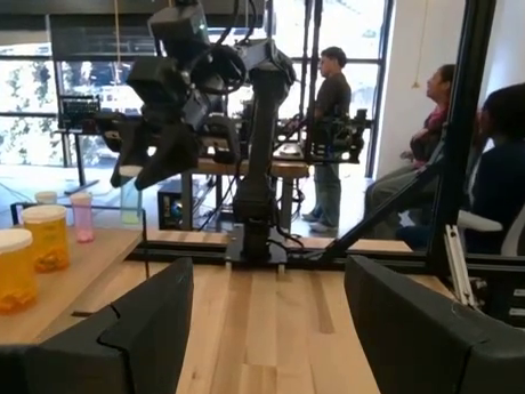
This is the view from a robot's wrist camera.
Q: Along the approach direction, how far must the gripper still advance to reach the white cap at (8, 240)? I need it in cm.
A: 19.2 cm more.
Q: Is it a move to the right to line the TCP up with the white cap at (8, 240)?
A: No.
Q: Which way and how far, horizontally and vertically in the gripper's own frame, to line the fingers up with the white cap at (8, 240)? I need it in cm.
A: Shift 20.6 cm to the left and 7.8 cm down.
